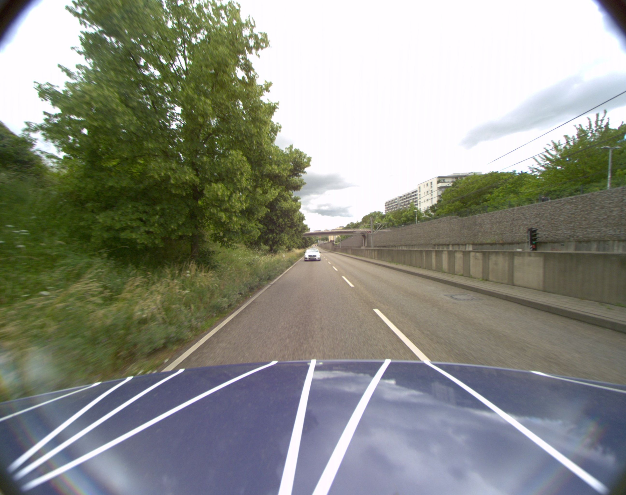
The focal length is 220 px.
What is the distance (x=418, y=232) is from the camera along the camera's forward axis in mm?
32613

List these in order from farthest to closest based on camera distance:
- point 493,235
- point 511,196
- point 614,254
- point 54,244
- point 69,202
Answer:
point 511,196
point 493,235
point 614,254
point 69,202
point 54,244

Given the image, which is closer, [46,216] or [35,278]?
[35,278]

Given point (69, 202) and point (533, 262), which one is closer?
point (533, 262)

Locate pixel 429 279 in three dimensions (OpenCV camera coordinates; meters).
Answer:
(4.99, 1.26, 9.51)

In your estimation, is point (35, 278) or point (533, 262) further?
point (533, 262)

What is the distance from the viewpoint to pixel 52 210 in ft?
22.7

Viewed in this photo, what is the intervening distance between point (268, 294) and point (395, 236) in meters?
38.6

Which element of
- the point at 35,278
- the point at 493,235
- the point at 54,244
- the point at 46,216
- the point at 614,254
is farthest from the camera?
the point at 493,235

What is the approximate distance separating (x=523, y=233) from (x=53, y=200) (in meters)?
25.5

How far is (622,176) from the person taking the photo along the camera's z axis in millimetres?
19514

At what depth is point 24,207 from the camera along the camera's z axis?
16.3 feet

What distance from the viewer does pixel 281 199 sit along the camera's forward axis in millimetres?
21589

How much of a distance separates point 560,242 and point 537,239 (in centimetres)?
105

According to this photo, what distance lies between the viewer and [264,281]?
1068 cm

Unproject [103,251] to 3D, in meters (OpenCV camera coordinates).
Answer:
(-5.83, 0.05, 6.06)

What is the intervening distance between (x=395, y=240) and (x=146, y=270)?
41023mm

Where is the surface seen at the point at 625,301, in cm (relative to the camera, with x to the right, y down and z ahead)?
(581, 95, 410)

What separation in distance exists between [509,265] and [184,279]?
9.86 m

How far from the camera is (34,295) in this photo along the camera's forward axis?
4.14 meters

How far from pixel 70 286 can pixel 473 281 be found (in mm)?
11800

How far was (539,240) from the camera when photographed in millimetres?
15009

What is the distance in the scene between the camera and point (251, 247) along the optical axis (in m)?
21.5
